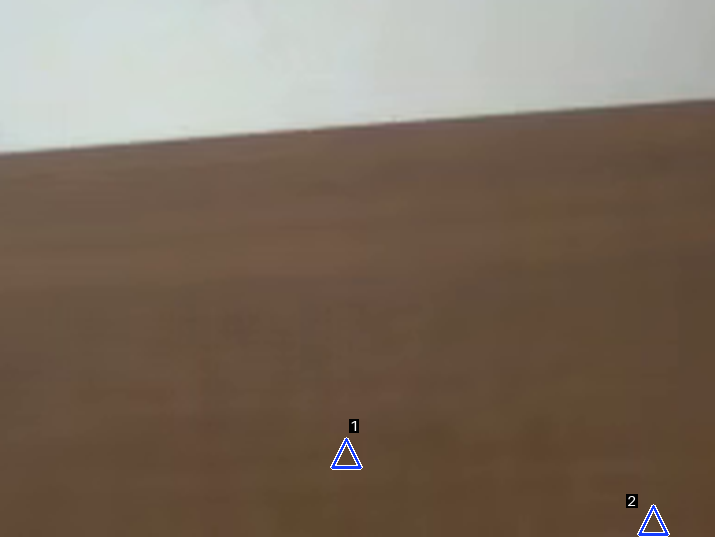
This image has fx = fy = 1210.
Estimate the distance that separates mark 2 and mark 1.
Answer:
101 millimetres
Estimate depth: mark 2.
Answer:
354 millimetres
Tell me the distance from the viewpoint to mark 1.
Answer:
396 millimetres
